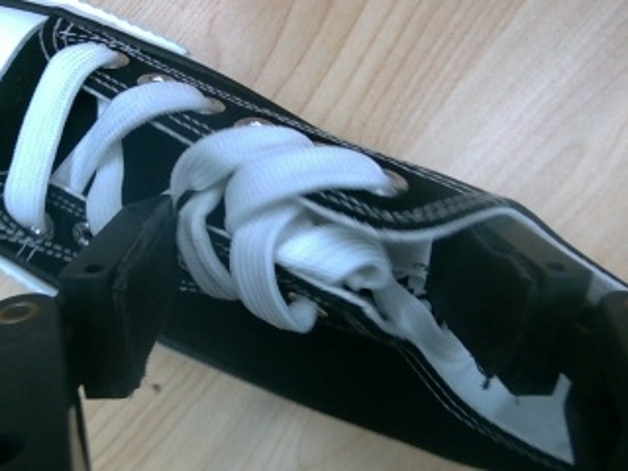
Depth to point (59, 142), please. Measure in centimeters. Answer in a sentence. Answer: Point (59, 142) has a depth from the camera of 12.2 cm.
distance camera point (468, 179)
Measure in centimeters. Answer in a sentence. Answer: The estimated depth of point (468, 179) from the camera is 16.2 cm.
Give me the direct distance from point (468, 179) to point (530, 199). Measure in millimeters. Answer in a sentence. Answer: The distance from point (468, 179) to point (530, 199) is 24 mm.
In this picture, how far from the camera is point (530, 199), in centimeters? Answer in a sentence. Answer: The z-distance from the camera to point (530, 199) is 16.3 cm.
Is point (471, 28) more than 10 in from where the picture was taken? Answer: No
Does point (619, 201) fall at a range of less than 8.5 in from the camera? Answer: Yes
